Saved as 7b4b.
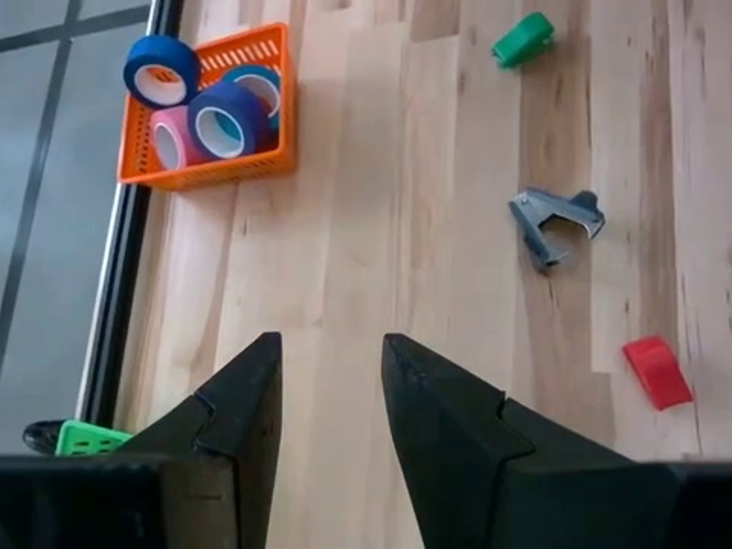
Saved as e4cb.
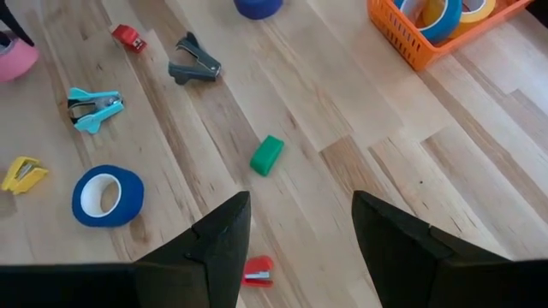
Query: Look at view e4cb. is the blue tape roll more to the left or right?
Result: left
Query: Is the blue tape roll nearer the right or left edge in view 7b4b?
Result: left
